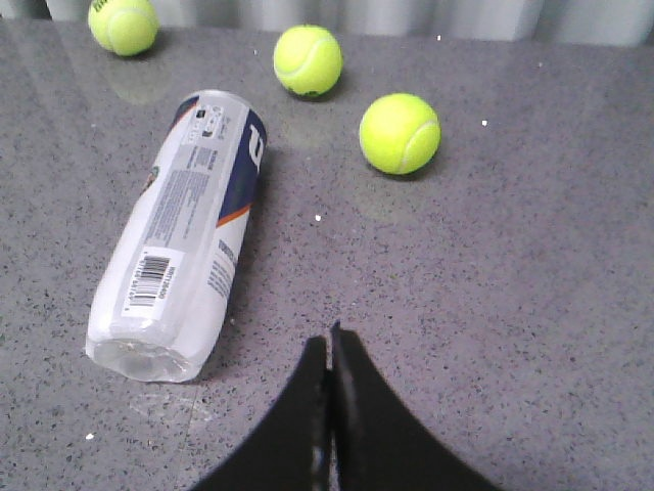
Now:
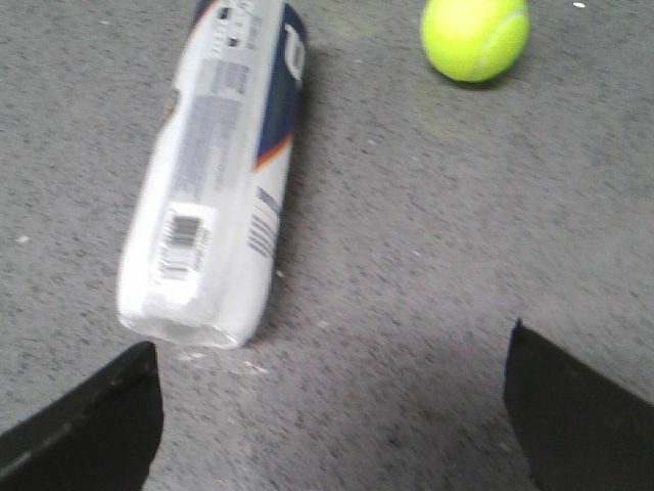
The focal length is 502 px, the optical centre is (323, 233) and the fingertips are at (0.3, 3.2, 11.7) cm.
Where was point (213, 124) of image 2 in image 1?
[185, 190]
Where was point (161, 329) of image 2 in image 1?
[122, 364]
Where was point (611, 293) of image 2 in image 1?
[515, 333]
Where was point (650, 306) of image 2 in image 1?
[547, 343]
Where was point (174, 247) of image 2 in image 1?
[143, 280]
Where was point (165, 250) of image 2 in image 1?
[135, 282]
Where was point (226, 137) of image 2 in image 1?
[195, 200]
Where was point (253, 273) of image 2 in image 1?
[211, 307]
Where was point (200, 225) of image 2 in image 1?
[168, 264]
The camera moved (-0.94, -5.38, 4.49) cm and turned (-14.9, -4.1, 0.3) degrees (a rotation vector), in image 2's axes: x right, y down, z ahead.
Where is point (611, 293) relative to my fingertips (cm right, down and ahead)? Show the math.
Same point in image 1: (515, 333)
Lens distortion: small
With the camera's turn undone = (515, 333) rotated by (14.9, 4.1, -0.3) degrees = (554, 201)
Parallax in y = 201 - 293 = -92 px
Pixels from centre = 201 - 233 = -32 px
Depth = (focal length × move down - pixels from centre × move ahead) / parallax = (502 × (-5.38) - (-32) × 4.49) / (-92) = (-2700.76 - (-143.68)) / (-92) = -2557.08 / (-92) = 27.8 cm
Right of the camera ≈ 15.8 cm
Down from the camera ≈ 3.2 cm
Offset = (right, down, depth) - fingertips = (15.8, 3.2, 27.8) - (0.3, 3.2, 11.7) = (15.5, 0.0, 16.1) cm
Between the fingers? no
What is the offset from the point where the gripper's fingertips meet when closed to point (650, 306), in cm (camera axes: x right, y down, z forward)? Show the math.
Same point in image 1: (547, 343)
Lens distortion: small
With the camera's turn undone = (547, 343) rotated by (14.9, 4.1, -0.3) degrees = (586, 211)
Parallax in y = 211 - 306 = -95 px
Pixels from centre = 211 - 233 = -22 px
Depth = (focal length × move down - pixels from centre × move ahead) / parallax = (502 × (-5.38) - (-22) × 4.49) / (-95) = (-2700.76 - (-98.78)) / (-95) = -2601.98 / (-95) = 27.4 cm
Right of the camera ≈ 17.6 cm
Down from the camera ≈ 3.9 cm
Offset = (right, down, depth) - fingertips = (17.6, 3.9, 27.4) - (0.3, 3.2, 11.7) = (17.3, 0.7, 15.7) cm
Between the fingers? no
